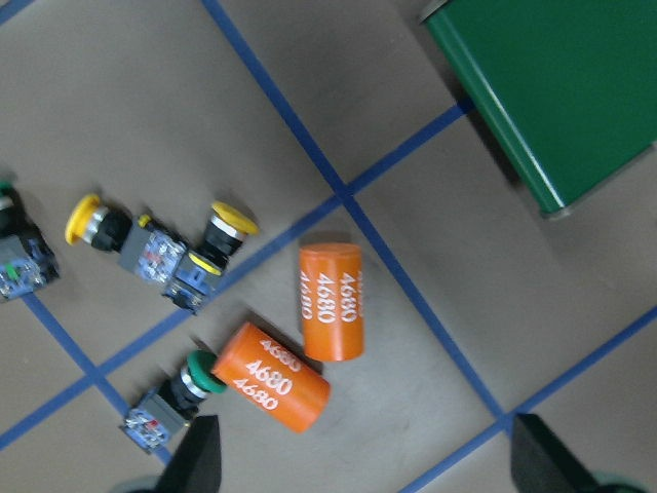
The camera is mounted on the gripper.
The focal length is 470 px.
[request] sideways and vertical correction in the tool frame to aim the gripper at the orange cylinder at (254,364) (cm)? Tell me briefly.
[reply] It's 6.7 cm to the left and 4.2 cm down.
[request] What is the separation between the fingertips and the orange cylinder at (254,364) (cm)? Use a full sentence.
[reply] The distance from the fingertips to the orange cylinder at (254,364) is 18.7 cm.
